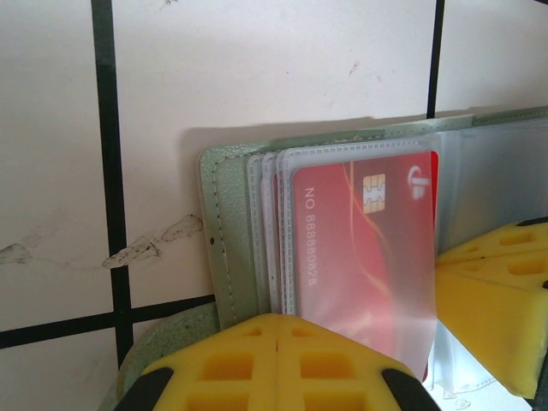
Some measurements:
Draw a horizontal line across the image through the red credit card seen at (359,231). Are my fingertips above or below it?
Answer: Below
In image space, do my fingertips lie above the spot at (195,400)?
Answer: Yes
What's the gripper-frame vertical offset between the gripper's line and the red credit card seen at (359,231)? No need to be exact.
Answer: Up: 2 cm
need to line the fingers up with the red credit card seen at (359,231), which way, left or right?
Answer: Right
